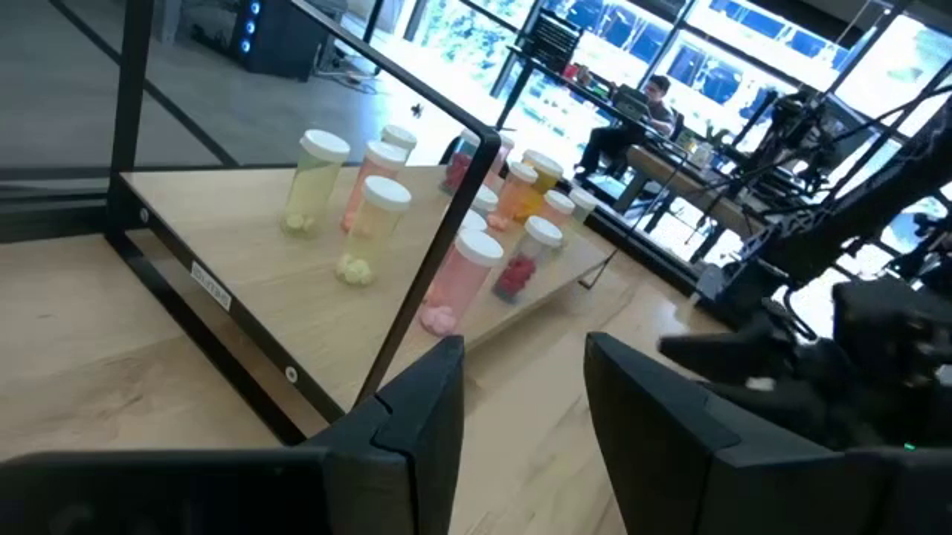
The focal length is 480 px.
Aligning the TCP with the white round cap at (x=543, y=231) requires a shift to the right.
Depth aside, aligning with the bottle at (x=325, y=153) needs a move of 102 millimeters to the left and 25 millimeters up.
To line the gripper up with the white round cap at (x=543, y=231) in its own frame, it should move 34 millimeters to the right and 34 millimeters down.
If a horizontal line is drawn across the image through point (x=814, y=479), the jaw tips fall above it.
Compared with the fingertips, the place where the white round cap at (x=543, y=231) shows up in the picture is higher.
